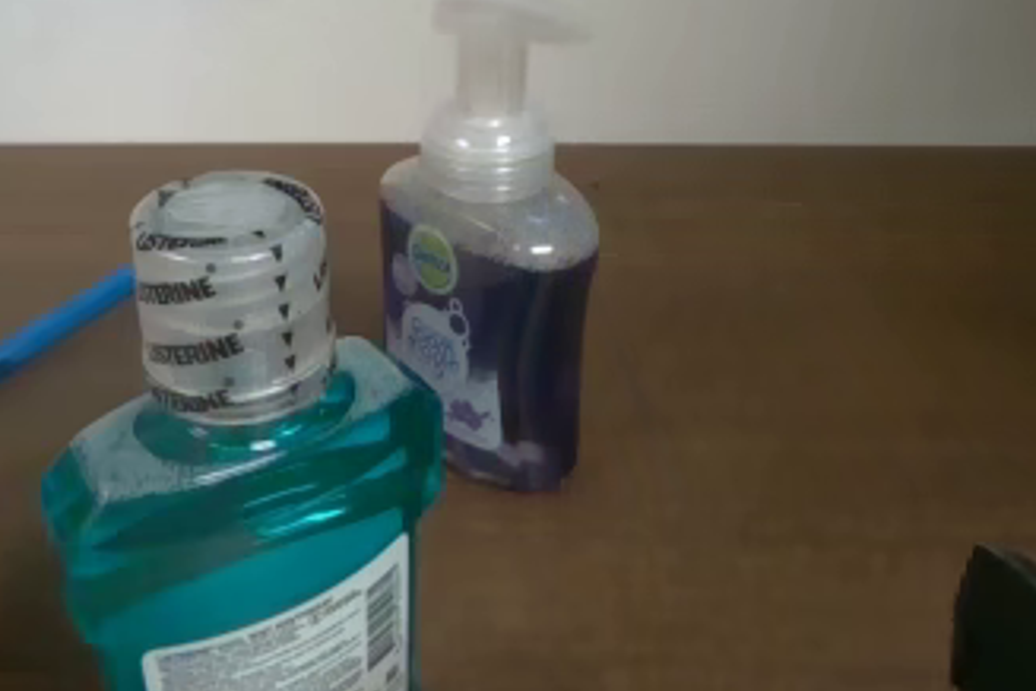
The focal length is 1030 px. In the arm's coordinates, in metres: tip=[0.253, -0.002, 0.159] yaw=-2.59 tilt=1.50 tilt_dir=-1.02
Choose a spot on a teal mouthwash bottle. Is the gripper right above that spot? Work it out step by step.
Teal mouthwash bottle: pixel (239, 537)
Going straight down, the gripper lands: below the image
Offset right in the image: about -0.025 m
Offset up in the image: about 0.064 m
Image right, in the arm's axes = (cos(yaw), sin(yaw)) = (cos(-2.59), sin(-2.59)) = (-0.852, -0.524)
Image up, in the arm's axes = (-sin(yaw), cos(yaw)) = (0.524, -0.852)
Move = offset right * image right + offset up * image up = -0.025 * (-0.852, -0.524) + 0.064 * (0.524, -0.852) = (0.055, -0.041) m
Target = tip + move = (0.253, -0.002) + (0.055, -0.041) = (0.308, -0.043) m
Distance to move = sqrt(0.055^2 + (-0.041)^2) = 0.069 m
Lined up (within 0.02 m)? 0.069 >= 0.02, so no
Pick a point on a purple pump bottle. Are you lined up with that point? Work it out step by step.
Purple pump bottle: pixel (489, 283)
Going straight down, the gripper lands: below the image
Offset right in the image: about 0.031 m
Offset up in the image: about 0.210 m
Image right, in the arm's axes = (cos(yaw), sin(yaw)) = (cos(-2.59), sin(-2.59)) = (-0.852, -0.524)
Image up, in the arm's axes = (-sin(yaw), cos(yaw)) = (0.524, -0.852)
Move = offset right * image right + offset up * image up = 0.031 * (-0.852, -0.524) + 0.210 * (0.524, -0.852) = (0.084, -0.195) m
Target = tip + move = (0.253, -0.002) + (0.084, -0.195) = (0.337, -0.197) m
Distance to move = sqrt(0.084^2 + (-0.195)^2) = 0.212 m
Lined up (within 0.02 m)? 0.212 >= 0.02, so no
